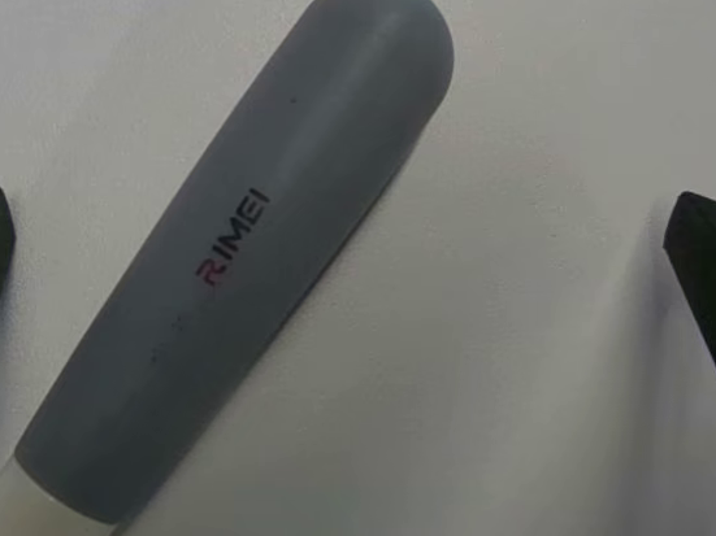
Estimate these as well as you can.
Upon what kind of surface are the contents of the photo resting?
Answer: A plain, off-white surface
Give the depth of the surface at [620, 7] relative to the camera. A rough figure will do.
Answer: 150mm
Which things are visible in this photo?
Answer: Grey rounded object with a whitish section, dark gripper tips
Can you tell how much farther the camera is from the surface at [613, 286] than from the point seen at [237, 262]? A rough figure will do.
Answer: 30mm
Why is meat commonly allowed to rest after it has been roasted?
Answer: Resting allows the meat to retain more of its juices when it is carved.
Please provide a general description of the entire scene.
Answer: A smooth grey object with a rounded end and the printed word "RIMEI" lies diagonally on a plain, pale surface. A whitish section adjoins its lower end. Dark tips, probably those of the gripper, are visible at the left and right edges of the photo.
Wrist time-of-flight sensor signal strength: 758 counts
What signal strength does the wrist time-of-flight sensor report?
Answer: The wrist time-of-flight sensor reports a signal strength of 758 counts.
